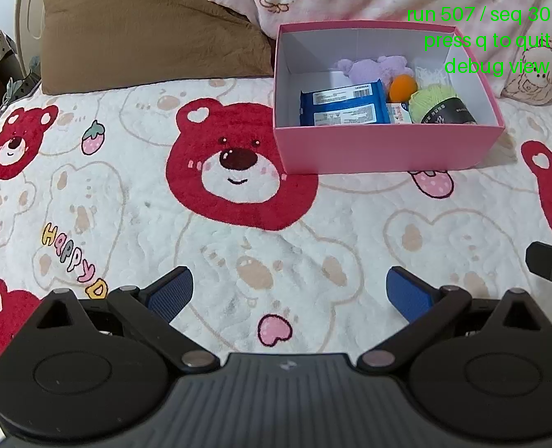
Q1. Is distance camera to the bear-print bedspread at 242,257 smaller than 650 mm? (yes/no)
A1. Yes

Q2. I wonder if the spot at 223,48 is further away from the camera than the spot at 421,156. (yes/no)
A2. Yes

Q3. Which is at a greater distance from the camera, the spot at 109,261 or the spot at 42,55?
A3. The spot at 42,55

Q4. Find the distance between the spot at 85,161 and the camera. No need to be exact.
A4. 463 mm

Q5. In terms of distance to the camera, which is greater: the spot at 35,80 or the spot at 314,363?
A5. The spot at 35,80

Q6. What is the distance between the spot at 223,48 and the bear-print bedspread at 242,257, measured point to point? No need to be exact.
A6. 339 mm

